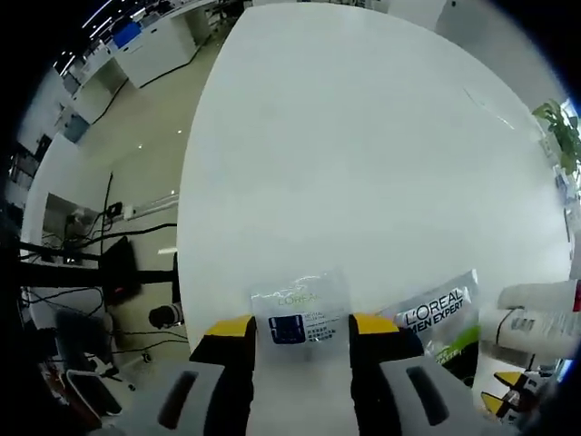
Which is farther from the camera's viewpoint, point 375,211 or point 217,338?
point 375,211

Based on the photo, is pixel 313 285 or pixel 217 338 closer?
pixel 217 338

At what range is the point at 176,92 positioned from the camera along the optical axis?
1053mm

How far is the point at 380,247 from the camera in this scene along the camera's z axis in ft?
0.424

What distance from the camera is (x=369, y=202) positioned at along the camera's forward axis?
13.5cm

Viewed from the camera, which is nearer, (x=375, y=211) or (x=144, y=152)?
(x=375, y=211)

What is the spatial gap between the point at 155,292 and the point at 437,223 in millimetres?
1147

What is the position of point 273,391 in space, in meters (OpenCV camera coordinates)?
(-0.020, 0.125, 0.108)

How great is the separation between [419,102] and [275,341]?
289 millimetres

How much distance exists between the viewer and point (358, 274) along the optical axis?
4.95 inches

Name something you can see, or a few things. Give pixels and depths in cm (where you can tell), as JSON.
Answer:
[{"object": "green plant", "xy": [560, 127]}, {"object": "white desk", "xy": [363, 163], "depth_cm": 14.1}]

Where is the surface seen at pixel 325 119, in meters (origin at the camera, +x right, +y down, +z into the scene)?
(0.023, -0.099, 0.150)

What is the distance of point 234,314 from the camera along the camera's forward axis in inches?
4.73

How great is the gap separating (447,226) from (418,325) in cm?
8.8

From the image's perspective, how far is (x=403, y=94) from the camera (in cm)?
16.2

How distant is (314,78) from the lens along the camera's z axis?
16.3 centimetres

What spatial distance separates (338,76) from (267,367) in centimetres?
28.8

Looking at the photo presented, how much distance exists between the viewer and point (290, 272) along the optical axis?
0.413 feet
